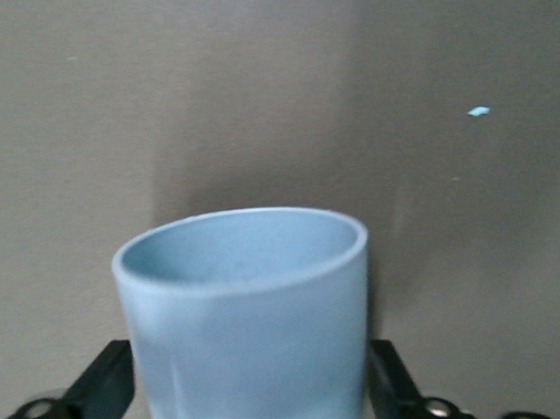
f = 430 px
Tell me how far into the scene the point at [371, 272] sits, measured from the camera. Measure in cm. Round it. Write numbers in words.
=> Eighteen centimetres
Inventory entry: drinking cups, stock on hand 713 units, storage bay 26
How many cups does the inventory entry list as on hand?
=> 713 units
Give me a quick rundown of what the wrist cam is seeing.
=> A plain cup fills the lower middle of the frame, with black gripper parts on either side of it. Behind it is a plain grey-brown surface with soft shadows and a small bright speck toward the upper right.
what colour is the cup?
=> Light blue
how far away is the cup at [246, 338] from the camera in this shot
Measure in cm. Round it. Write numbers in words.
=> Eleven centimetres
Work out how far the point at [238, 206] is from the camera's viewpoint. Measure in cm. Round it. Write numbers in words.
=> Eighteen centimetres
